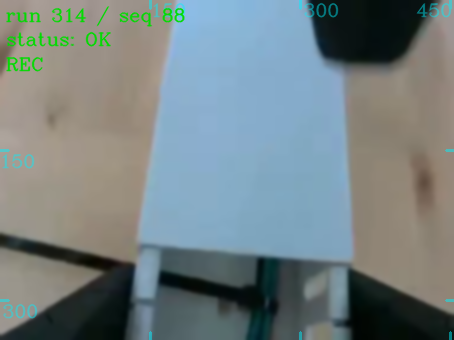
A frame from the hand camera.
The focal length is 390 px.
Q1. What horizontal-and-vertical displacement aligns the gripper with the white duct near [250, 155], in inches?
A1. 0.1 right, then 1.4 up

